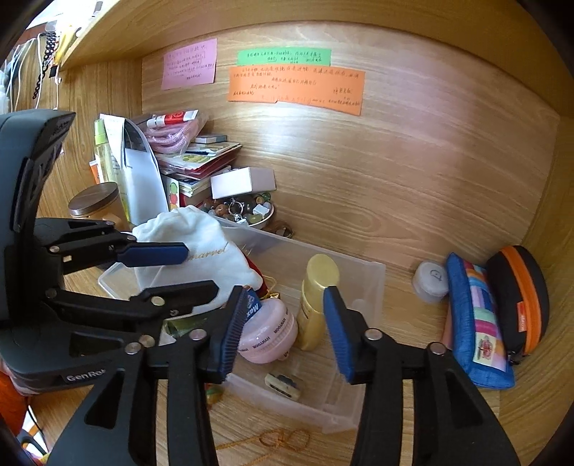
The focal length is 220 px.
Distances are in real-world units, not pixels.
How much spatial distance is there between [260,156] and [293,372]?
0.304 metres

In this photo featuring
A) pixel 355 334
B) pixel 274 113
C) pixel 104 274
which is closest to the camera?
pixel 355 334

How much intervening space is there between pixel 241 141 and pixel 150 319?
317mm

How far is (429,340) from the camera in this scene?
21.5cm

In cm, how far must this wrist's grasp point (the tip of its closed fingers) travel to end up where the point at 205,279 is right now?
8.1

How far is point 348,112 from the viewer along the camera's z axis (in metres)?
0.247

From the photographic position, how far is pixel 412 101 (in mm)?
202

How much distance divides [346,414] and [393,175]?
10.91 inches

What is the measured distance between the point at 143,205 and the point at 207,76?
0.818 ft

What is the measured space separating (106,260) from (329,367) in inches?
8.63

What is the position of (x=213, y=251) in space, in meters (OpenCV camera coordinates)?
(-0.061, 0.012, 0.188)

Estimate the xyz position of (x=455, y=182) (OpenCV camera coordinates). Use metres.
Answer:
(0.231, -0.075, 0.226)

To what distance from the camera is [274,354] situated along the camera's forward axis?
0.537ft

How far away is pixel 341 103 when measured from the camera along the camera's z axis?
0.244 m

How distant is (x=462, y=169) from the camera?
212 mm

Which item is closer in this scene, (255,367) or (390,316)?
(255,367)

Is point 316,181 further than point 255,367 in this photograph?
Yes

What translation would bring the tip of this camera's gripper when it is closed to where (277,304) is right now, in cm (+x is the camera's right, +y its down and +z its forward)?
(-0.7, 2.0, 5.7)

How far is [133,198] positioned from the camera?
334mm

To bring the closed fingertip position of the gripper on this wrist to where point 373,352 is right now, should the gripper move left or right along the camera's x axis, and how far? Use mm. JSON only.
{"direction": "right", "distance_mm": 32}

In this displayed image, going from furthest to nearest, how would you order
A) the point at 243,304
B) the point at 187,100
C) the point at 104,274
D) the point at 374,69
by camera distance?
the point at 187,100, the point at 374,69, the point at 104,274, the point at 243,304

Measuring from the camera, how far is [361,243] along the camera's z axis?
0.335m

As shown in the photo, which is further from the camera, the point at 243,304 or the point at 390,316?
the point at 390,316

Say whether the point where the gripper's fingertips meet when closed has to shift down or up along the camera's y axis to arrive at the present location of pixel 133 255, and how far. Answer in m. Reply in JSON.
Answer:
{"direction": "up", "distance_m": 0.025}

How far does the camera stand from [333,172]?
302 mm

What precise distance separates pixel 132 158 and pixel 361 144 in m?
0.350

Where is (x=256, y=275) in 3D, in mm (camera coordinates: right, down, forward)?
(-25, 34, 201)
